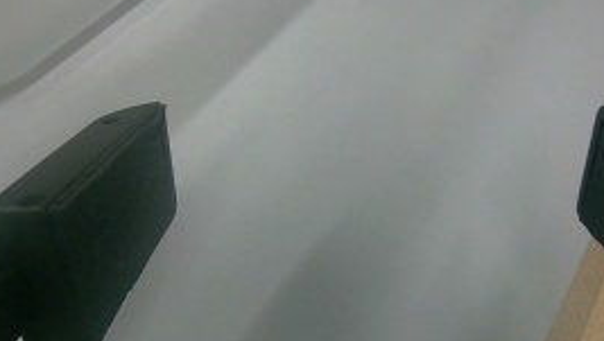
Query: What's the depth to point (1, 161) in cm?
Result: 16.1cm
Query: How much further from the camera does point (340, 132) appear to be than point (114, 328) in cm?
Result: 2.4cm
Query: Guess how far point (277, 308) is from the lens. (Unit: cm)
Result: 12.6cm
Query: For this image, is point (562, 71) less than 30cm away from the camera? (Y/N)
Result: Y
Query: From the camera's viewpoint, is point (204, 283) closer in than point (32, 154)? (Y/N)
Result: Y
